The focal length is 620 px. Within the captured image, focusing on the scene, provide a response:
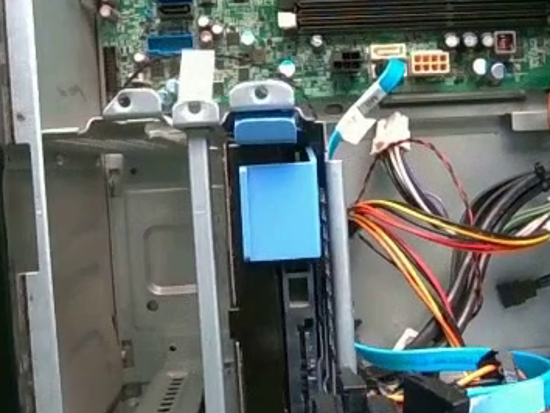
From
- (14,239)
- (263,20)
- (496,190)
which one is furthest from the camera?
(263,20)

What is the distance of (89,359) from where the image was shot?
0.846 feet

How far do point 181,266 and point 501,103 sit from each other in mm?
187

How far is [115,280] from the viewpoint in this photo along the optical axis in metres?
0.320

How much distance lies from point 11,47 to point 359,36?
0.615 ft

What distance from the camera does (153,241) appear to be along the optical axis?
321 millimetres

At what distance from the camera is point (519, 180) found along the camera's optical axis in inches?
10.66

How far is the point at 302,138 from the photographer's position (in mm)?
172

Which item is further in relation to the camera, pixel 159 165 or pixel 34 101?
pixel 159 165

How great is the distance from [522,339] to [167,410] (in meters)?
0.191

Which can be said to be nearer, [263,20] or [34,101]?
[34,101]

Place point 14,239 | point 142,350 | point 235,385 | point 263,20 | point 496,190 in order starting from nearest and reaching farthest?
point 14,239 → point 235,385 → point 496,190 → point 263,20 → point 142,350

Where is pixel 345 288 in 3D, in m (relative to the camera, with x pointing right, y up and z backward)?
(0.020, -0.023, -0.175)

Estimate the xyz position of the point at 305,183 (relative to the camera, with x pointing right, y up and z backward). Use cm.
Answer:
(0.8, 0.6, -16.5)

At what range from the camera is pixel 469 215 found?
275 millimetres

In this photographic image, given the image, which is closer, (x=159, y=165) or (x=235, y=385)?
(x=235, y=385)

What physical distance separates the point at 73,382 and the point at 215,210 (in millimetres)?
106

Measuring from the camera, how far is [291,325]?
0.172m

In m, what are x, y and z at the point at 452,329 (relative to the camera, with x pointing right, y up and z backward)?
(0.073, -0.051, -0.250)

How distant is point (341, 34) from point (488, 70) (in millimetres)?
76

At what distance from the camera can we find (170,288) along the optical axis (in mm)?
323

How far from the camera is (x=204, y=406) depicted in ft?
0.882

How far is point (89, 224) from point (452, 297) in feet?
0.534
